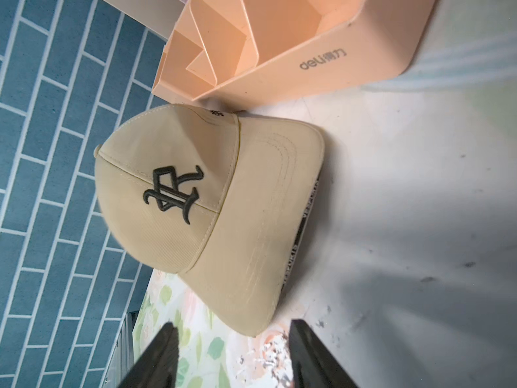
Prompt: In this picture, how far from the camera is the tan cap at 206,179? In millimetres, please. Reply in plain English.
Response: The depth is 184 millimetres.

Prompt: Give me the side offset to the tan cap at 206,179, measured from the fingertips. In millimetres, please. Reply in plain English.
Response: Should be 19 millimetres to the left.

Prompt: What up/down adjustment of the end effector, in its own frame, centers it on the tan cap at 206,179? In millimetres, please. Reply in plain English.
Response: 23 millimetres up relative to the gripper axis.

